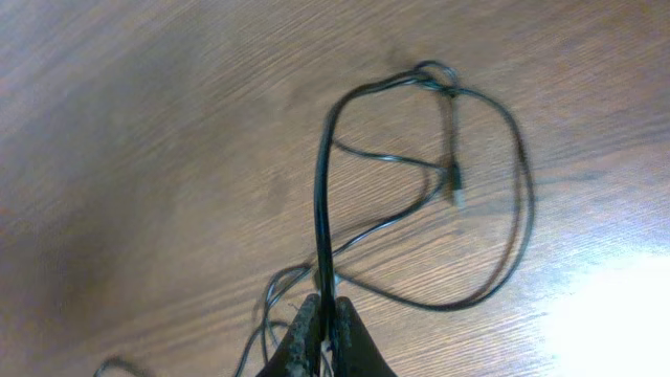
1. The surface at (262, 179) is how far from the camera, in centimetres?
28.8 centimetres
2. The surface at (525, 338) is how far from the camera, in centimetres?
23.9 centimetres
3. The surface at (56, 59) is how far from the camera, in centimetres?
34.5 centimetres
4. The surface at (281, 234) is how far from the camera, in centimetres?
28.4 centimetres
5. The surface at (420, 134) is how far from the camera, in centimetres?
25.5 centimetres
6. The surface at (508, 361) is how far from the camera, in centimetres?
24.1 centimetres
